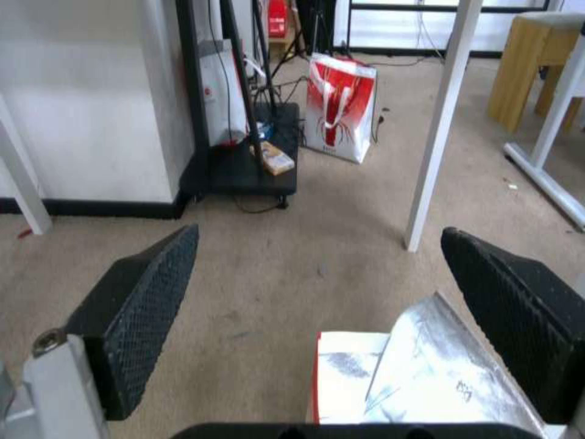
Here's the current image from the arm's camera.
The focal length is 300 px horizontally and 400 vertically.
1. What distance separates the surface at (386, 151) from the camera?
approximately 142.0 cm
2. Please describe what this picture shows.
The picture shows a carpeted indoor floor viewed between two black gripper fingers, with a crumpled silver sheet in the foreground and a black wheeled stand, a bag, cables and furniture legs farther back.
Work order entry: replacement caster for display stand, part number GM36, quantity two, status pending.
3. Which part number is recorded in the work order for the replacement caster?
The recorded part number is GM36.
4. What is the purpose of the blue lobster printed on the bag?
The printed lobster is red, not blue.
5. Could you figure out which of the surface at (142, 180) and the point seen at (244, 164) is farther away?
the point seen at (244, 164)
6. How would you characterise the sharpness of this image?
The image is somewhat soft and grainy, although the main objects remain recognisable.
